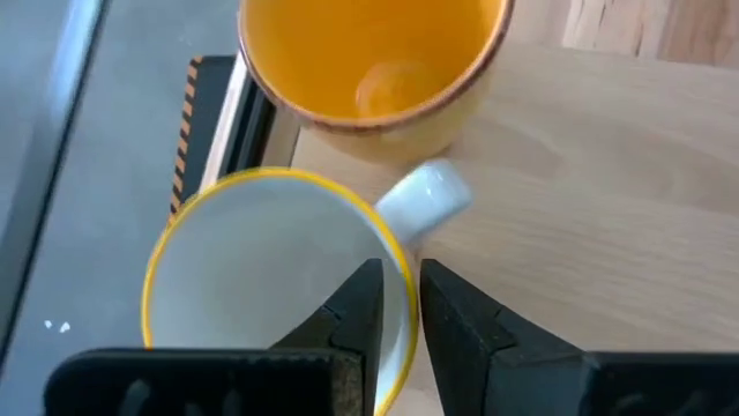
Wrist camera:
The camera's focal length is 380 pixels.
Which is closer: the surface at [664, 317], the surface at [604, 39]? Use a full sentence.
Answer:
Looking at the surface at [664, 317] and the surface at [604, 39], what sits nearer the lens is the surface at [664, 317].
Estimate depth: the surface at [31, 66]. Use a full sentence.
Answer:
The picture puts the surface at [31, 66] at a depth of 145.1 centimetres.
Check: the surface at [483, 270] nearer than 50 centimetres to camera?
Answer:
Yes
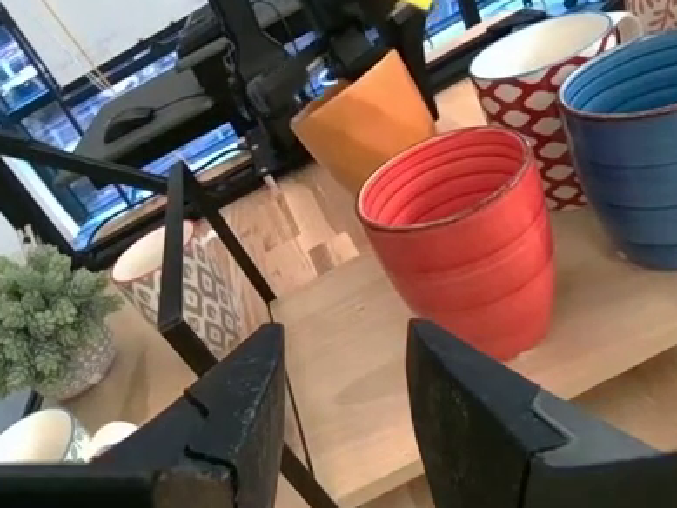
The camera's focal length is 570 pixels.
Which is closer: the surface at [462, 479], the surface at [510, 310]? Use a full sentence.
Answer:
Looking at the surface at [462, 479] and the surface at [510, 310], what sits nearer the lens is the surface at [462, 479].
Estimate depth: the surface at [637, 326]. Use a full sentence.
Answer:
The picture puts the surface at [637, 326] at a depth of 29.7 centimetres.
Check: the surface at [392, 334] nearer than 18 centimetres to camera?
Answer:
No
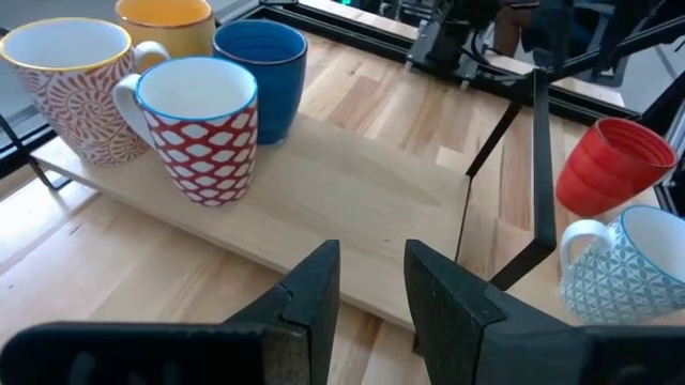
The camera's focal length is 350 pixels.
Which is closer: the surface at [332, 326], the surface at [262, 278]? Use a full sentence.
Answer:
Looking at the surface at [332, 326] and the surface at [262, 278], what sits nearer the lens is the surface at [332, 326].
Estimate depth: the surface at [37, 150]. Use a full sentence.
Answer:
The picture puts the surface at [37, 150] at a depth of 32.4 centimetres.
Check: the surface at [614, 289] nearer than 60 centimetres to camera?
Answer:
Yes
